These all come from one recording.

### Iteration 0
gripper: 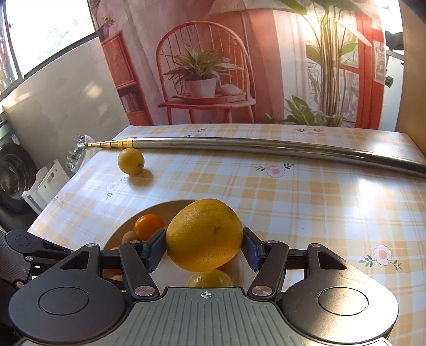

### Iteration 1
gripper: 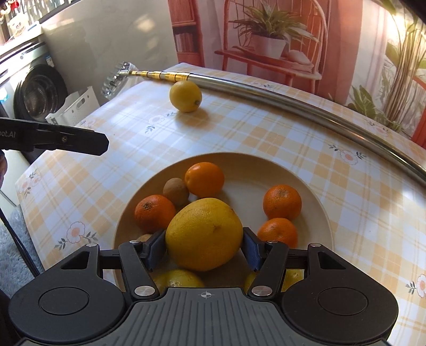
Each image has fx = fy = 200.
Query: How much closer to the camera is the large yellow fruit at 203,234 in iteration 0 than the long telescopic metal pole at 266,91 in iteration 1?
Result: 20 cm
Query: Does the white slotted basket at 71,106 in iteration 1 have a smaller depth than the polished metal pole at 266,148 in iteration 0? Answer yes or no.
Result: No
